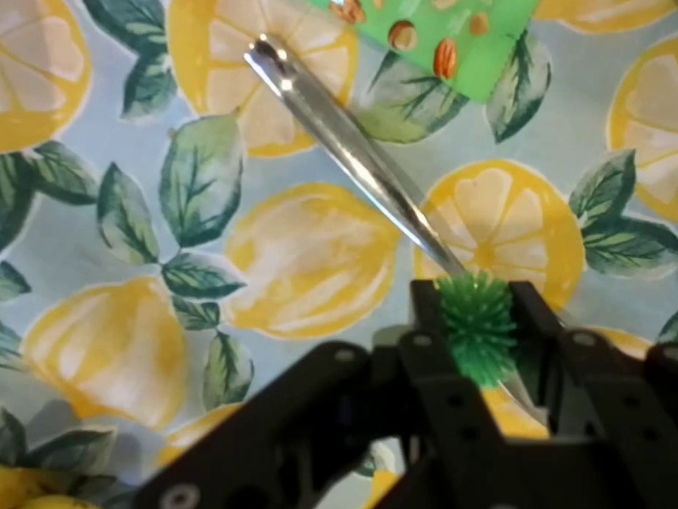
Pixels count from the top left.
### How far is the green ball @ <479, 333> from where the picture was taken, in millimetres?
154 mm

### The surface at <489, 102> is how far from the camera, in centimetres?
21.1 cm

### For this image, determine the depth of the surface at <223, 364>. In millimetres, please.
252 mm

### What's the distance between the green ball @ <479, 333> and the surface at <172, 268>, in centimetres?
14.4 cm

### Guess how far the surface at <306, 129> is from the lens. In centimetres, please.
21.9 cm

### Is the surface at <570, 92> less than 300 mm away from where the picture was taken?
yes

